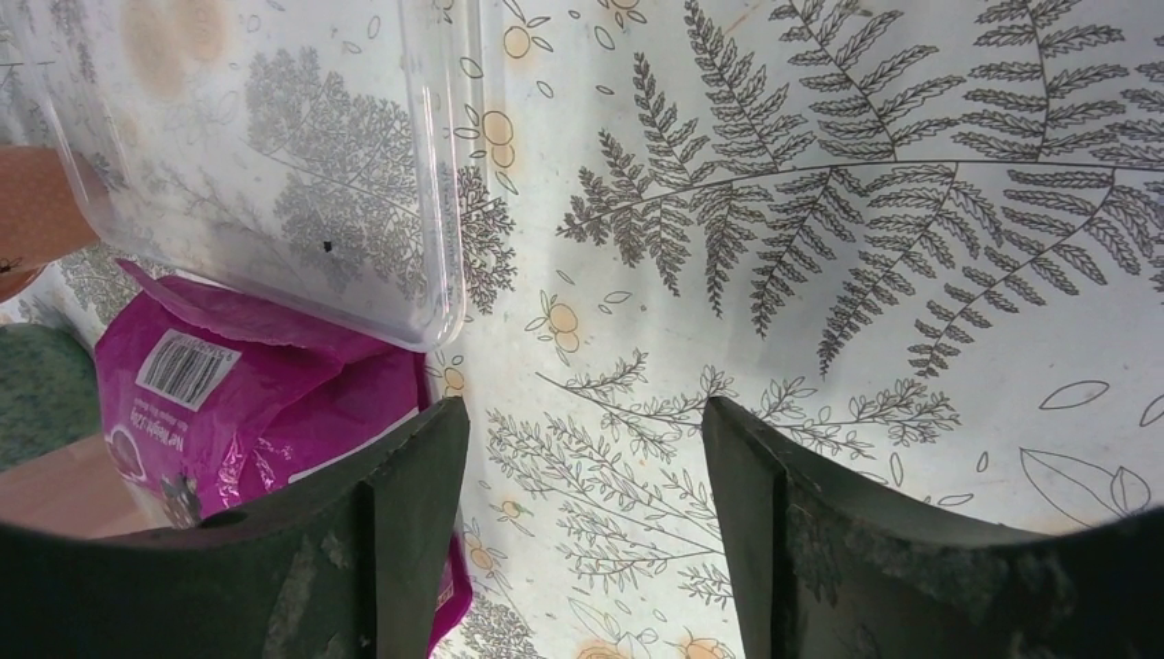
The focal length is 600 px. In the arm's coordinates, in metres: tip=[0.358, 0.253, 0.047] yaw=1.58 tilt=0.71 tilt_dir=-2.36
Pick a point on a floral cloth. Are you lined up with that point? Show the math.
Floral cloth: pixel (814, 198)
Spot straight below the gripper: (647, 358)
Error right in the image ≈ 0.042 m
Error up in the image ≈ 0.051 m
Image right, in the arm's axes = (cos(yaw), sin(yaw)) = (cos(1.58), sin(1.58)) = (-0.009, 1.000)
Image up, in the arm's axes = (-sin(yaw), cos(yaw)) = (-1.000, -0.009)
Move = error right × image right + error up × image up = 0.042 × (-0.009, 1.000) + 0.051 × (-1.000, -0.009) = (-0.051, 0.042) m
Goal = tip + move = (0.358, 0.253) + (-0.051, 0.042) = (0.307, 0.295) m
Length of the move = √((-0.051)² + 0.042²) = 0.066 m
Lined up (within 0.02 m)? 0.066 ≥ 0.02, so no
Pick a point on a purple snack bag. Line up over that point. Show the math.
Purple snack bag: pixel (253, 391)
Spot straight below the gripper: (647, 358)
Error right in the image ≈ -0.108 m
Error up in the image ≈ -0.013 m
Image right, in the arm's axes = (cos(yaw), sin(yaw)) = (cos(1.58), sin(1.58)) = (-0.009, 1.000)
Image up, in the arm's axes = (-sin(yaw), cos(yaw)) = (-1.000, -0.009)
Move = error right × image right + error up × image up = -0.108 × (-0.009, 1.000) + (-0.013) × (-1.000, -0.009) = (0.014, -0.108) m
Goal = tip + move = (0.358, 0.253) + (0.014, -0.108) = (0.372, 0.145) m
Length of the move = √(0.014² + (-0.108)²) = 0.109 m
Lined up before the move (within 0.02 m)? 0.109 ≥ 0.02, so no
